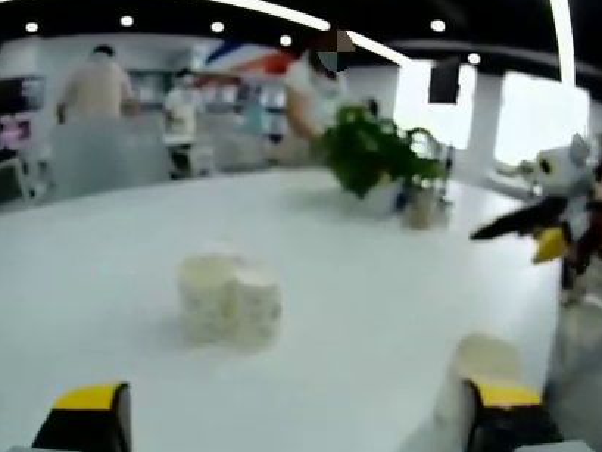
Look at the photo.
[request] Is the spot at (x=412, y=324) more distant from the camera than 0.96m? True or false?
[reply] false
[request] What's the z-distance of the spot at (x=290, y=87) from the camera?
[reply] about 1.55m
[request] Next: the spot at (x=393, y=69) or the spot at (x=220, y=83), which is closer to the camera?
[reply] the spot at (x=220, y=83)
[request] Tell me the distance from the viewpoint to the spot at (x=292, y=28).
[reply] about 5.46m
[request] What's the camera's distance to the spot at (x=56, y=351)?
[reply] about 0.27m
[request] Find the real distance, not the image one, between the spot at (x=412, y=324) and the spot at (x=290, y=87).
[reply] about 1.45m
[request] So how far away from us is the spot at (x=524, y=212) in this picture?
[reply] about 0.33m
